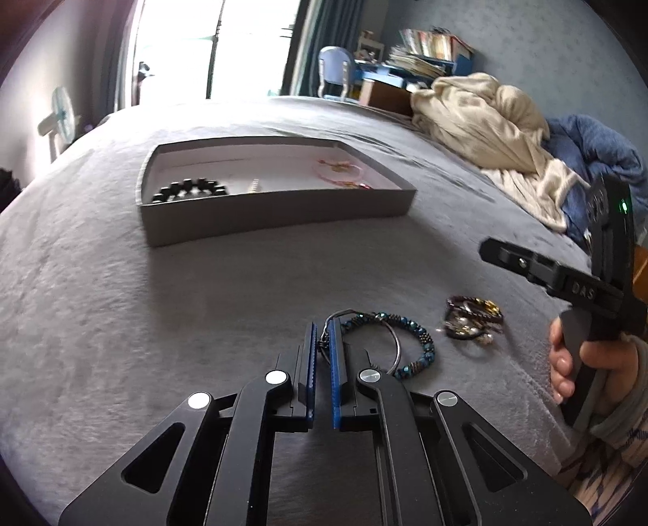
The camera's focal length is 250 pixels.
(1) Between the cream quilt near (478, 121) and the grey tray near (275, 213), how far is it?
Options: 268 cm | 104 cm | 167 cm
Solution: 104 cm
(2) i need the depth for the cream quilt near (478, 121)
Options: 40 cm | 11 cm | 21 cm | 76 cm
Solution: 76 cm
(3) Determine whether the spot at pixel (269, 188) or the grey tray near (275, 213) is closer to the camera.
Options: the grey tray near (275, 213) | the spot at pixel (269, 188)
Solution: the grey tray near (275, 213)
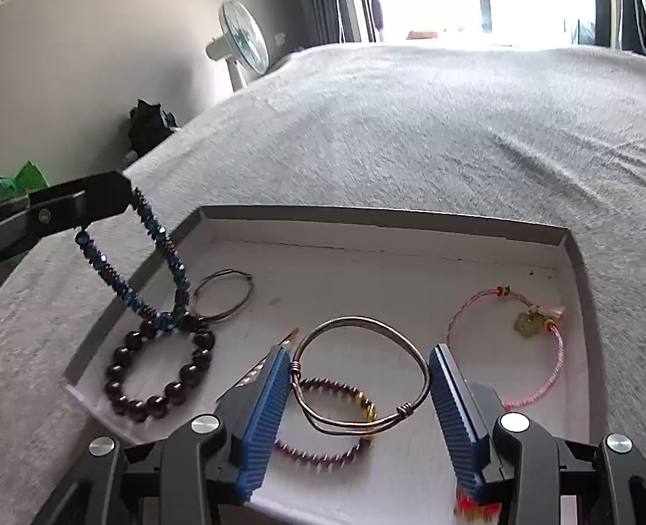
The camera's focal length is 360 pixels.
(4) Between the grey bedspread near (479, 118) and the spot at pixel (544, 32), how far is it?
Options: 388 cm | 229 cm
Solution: 229 cm
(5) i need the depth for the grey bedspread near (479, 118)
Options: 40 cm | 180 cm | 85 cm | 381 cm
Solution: 40 cm
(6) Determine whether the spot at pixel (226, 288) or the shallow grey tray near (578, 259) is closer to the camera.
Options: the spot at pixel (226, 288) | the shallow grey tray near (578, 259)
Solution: the shallow grey tray near (578, 259)
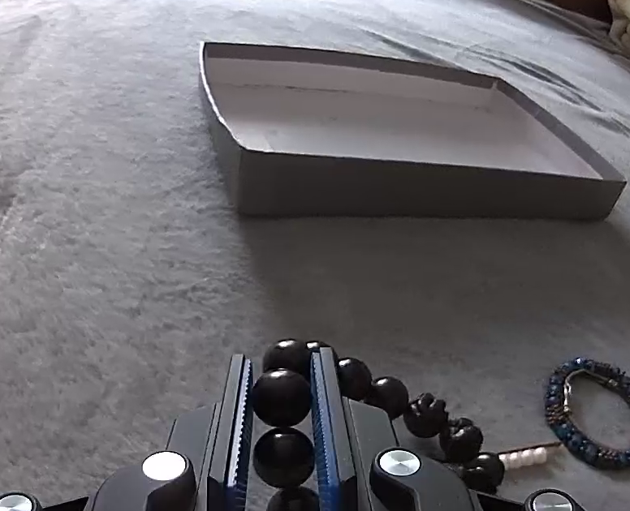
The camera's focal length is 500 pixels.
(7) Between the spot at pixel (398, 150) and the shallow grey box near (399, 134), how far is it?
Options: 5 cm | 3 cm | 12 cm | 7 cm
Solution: 3 cm
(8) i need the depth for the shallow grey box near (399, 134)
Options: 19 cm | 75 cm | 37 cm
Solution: 37 cm
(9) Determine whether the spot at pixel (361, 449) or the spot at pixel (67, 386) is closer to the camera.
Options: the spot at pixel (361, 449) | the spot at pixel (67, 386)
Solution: the spot at pixel (361, 449)
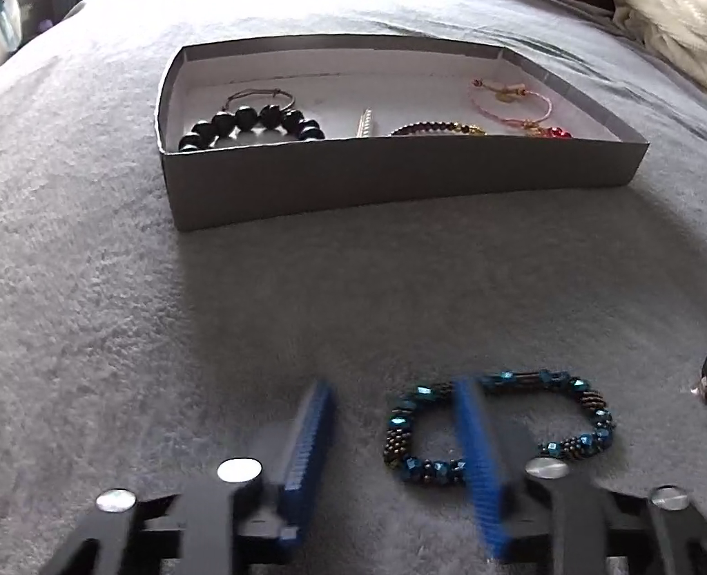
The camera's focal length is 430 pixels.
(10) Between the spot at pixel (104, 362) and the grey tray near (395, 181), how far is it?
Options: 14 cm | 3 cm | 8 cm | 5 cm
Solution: 14 cm
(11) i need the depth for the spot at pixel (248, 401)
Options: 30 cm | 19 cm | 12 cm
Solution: 12 cm
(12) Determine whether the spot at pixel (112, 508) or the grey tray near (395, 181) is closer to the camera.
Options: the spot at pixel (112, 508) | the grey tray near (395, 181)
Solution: the spot at pixel (112, 508)
